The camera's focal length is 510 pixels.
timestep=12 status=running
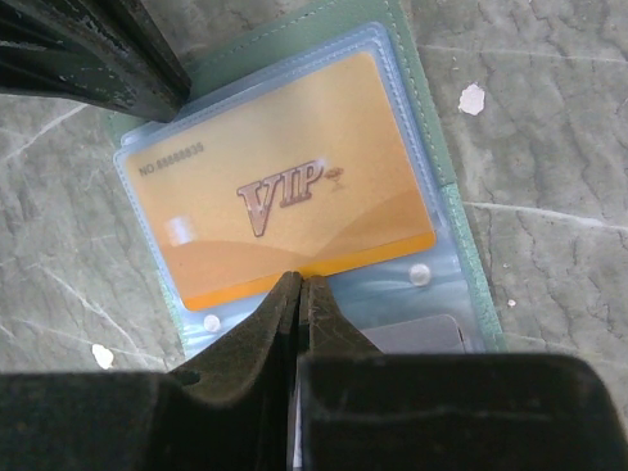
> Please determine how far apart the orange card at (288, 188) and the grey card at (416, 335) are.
~5.5 centimetres
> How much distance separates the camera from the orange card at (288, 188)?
I'd estimate 14.4 centimetres.
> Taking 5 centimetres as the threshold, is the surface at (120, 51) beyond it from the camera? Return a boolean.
True
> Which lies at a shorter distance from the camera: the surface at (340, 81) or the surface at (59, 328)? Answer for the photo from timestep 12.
Pretty sure it's the surface at (340, 81).
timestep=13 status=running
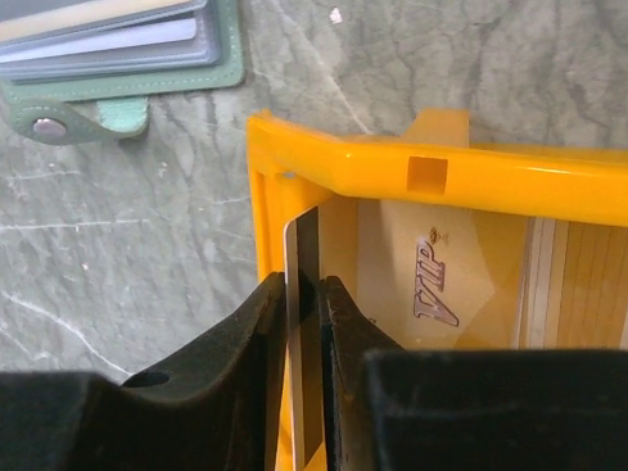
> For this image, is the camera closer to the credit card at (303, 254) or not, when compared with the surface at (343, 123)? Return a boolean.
True
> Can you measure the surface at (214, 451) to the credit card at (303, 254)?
It comes to 8.7 centimetres.
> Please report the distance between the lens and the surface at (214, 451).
Close to 5.5 centimetres.
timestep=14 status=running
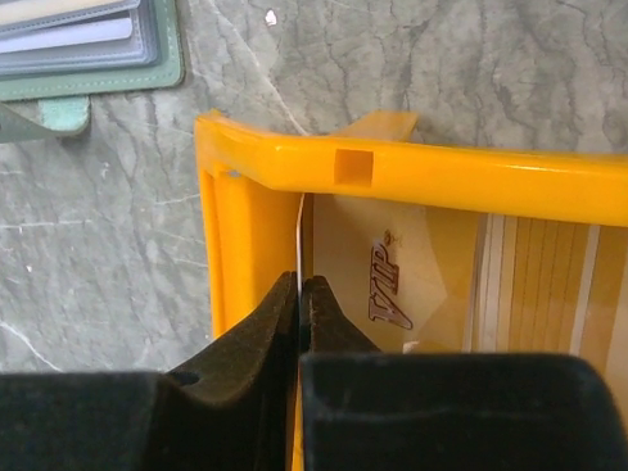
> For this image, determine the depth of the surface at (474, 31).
Its depth is about 14.8 centimetres.
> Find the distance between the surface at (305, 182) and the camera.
It's about 9.5 centimetres away.
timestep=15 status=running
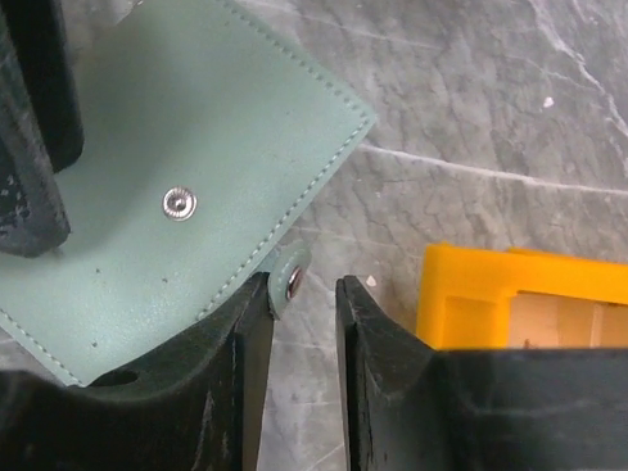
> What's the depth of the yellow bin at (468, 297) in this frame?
Looks like 15.7 centimetres.
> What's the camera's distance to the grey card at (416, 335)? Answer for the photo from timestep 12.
Around 13.9 centimetres.
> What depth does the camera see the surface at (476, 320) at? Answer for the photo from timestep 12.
Approximately 13.7 centimetres.
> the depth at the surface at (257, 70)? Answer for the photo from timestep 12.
Close to 14.4 centimetres.
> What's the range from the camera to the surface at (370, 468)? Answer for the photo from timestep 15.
I'd say 6.8 centimetres.
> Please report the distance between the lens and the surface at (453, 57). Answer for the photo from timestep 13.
15.4 centimetres, roughly.
